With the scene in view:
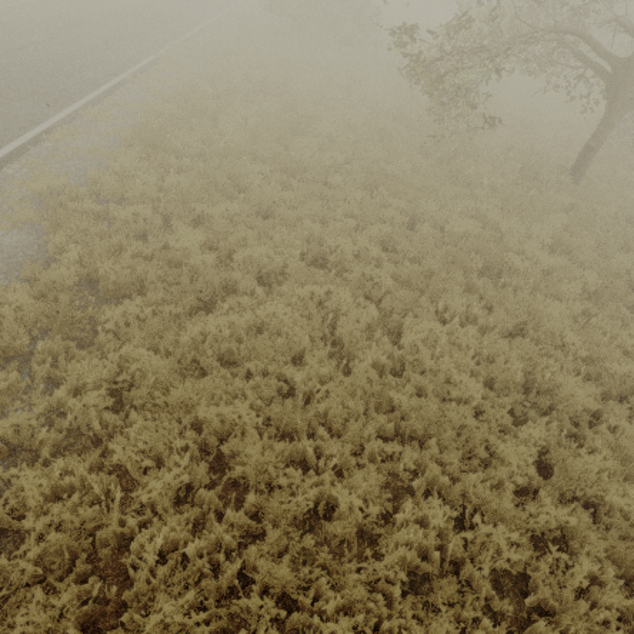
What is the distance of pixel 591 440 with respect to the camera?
20.1 feet

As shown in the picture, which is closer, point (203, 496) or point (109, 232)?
point (203, 496)

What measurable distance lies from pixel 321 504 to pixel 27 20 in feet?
71.3

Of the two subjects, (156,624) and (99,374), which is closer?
(156,624)

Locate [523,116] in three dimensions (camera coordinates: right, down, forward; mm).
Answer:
(9008, -8759, 18235)

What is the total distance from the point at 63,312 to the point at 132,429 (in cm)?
203

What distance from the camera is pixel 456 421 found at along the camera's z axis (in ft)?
19.7

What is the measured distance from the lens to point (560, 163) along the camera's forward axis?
46.0 ft

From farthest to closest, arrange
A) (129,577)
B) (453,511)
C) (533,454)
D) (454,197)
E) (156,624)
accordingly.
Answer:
1. (454,197)
2. (533,454)
3. (453,511)
4. (129,577)
5. (156,624)

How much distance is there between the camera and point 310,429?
605cm

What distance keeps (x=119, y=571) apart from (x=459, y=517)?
3.64 m

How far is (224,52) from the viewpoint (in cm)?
1846

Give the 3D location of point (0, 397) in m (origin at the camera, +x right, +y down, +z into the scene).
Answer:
(-3.62, 0.88, 5.87)

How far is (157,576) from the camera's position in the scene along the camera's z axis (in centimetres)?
464

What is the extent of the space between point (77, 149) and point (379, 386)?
9265 millimetres

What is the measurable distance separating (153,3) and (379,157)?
2019 centimetres

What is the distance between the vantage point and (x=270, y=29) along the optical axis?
76.9 feet

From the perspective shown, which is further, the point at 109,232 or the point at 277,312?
the point at 109,232

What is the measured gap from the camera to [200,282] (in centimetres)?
757

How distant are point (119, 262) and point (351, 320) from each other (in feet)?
12.1

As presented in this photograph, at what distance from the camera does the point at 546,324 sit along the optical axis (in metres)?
7.69

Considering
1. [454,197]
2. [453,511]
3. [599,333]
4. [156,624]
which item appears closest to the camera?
[156,624]

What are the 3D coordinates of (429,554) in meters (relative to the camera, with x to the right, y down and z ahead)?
(1.24, 2.54, 5.20)
